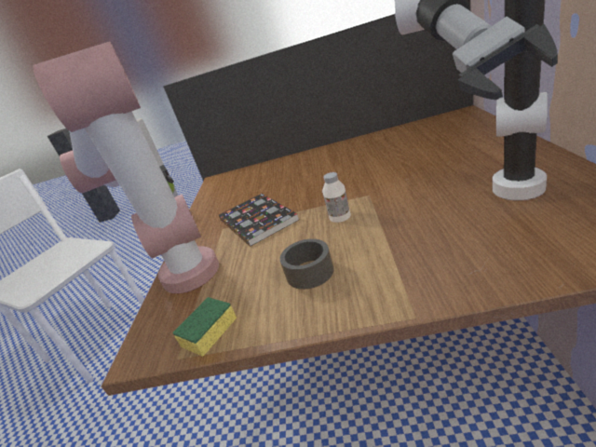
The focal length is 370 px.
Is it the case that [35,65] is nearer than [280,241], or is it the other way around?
[35,65]

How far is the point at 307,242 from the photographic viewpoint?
732 mm

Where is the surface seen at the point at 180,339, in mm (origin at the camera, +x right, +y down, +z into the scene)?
(-199, 195, 614)

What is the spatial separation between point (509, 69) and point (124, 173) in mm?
683

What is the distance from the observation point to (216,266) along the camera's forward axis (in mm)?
808

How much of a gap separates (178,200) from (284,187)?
0.431 m

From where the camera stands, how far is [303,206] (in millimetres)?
977

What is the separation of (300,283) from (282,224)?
0.247 m

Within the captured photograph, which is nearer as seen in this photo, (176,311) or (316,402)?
(176,311)

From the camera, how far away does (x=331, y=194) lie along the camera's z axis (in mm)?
823

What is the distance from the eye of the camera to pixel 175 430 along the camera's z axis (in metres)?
1.268

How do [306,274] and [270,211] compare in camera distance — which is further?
[270,211]

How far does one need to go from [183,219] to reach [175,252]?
0.260 ft

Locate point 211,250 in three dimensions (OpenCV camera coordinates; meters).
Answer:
(-0.195, 0.062, 0.826)

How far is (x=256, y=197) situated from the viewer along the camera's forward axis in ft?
3.474

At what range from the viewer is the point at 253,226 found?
0.911 metres

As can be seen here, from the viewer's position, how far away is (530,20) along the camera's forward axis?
58.8 cm
